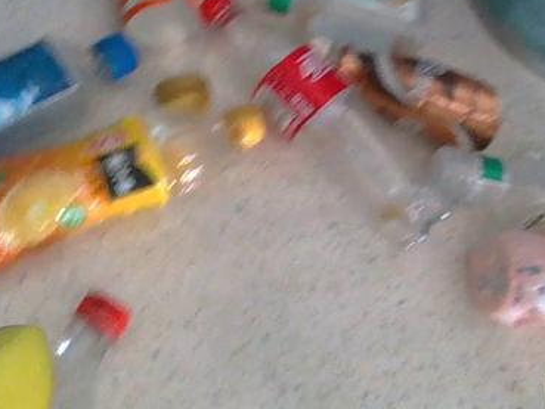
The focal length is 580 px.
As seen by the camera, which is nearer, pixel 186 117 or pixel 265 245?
pixel 186 117

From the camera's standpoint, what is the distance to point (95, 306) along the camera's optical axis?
13.25 inches

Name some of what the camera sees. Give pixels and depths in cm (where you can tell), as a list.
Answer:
- speckled beige counter (290, 298): 40.9 cm
- blue cap (115, 56): 39.6 cm
- brown-labelled bottle (437, 98): 43.3 cm
- red-labelled clear bottle (304, 83)
- orange juice bottle (55, 201): 33.9 cm
- green cap (492, 170): 43.5 cm

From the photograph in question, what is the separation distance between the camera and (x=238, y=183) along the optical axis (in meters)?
0.43

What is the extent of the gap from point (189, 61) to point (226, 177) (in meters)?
0.10

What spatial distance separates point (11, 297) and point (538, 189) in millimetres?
376

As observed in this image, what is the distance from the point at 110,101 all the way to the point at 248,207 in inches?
5.15

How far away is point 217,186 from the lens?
1.397 ft

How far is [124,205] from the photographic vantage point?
361 mm

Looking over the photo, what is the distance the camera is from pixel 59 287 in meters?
0.38

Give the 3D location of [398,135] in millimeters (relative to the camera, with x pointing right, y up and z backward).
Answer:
(106, 59, -479)

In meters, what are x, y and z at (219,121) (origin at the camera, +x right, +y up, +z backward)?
(-0.038, 0.060, -0.411)

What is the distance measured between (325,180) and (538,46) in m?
0.25

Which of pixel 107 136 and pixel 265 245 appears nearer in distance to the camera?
pixel 107 136

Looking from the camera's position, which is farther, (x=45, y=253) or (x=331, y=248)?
(x=331, y=248)

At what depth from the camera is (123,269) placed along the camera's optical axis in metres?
0.39

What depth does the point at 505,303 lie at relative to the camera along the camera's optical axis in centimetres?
39.9

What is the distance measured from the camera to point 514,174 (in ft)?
1.43
